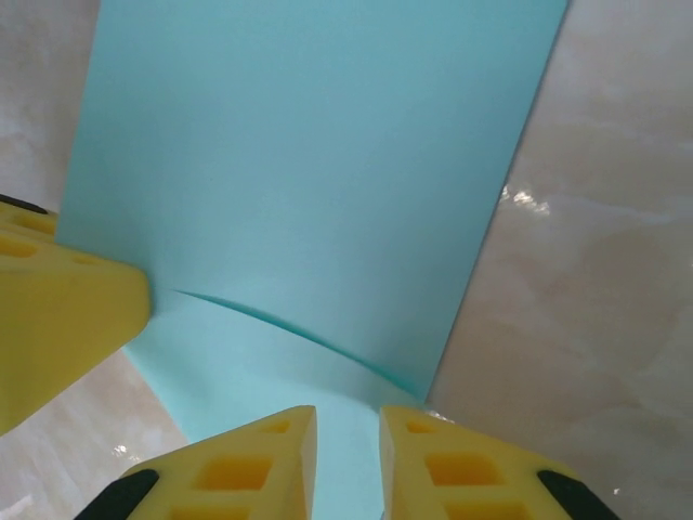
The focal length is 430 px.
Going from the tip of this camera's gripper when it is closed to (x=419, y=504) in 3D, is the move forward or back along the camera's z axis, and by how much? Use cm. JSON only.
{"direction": "back", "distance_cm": 3.8}

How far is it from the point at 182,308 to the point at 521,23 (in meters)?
0.117

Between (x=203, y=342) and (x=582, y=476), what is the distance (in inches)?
4.16

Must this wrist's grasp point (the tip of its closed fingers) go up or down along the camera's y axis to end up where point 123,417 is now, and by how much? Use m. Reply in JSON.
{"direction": "down", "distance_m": 0.025}

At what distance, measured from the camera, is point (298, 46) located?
0.330 ft

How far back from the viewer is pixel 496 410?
9.3cm

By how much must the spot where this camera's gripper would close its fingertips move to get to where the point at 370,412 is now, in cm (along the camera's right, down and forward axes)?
(0.5, 0.2, 1.4)

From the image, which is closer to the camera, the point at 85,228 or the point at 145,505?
the point at 145,505

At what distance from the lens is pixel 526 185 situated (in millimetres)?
82

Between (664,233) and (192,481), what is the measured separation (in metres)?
0.087

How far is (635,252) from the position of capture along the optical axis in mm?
76

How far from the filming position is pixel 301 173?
4.17 inches

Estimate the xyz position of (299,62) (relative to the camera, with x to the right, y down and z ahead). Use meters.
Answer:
(-0.011, -0.048, 0.101)

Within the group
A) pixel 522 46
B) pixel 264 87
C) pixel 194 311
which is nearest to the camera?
pixel 522 46

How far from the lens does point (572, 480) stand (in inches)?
2.37

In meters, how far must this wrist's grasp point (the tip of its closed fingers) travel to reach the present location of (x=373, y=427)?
0.017

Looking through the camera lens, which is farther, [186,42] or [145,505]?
[186,42]

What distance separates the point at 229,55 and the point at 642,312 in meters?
0.111

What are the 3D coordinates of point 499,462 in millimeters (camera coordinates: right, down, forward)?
(24, 31, 66)

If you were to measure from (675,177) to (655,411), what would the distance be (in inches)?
1.68

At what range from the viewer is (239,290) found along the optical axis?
0.121 meters

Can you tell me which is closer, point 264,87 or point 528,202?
point 528,202

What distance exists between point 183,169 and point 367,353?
75mm

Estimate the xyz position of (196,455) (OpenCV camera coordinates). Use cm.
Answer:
(-2.4, 3.1, 6.8)

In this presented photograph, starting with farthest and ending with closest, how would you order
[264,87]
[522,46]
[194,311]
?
[194,311], [264,87], [522,46]

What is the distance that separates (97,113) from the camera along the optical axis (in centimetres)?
13.7

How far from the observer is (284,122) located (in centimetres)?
10.6
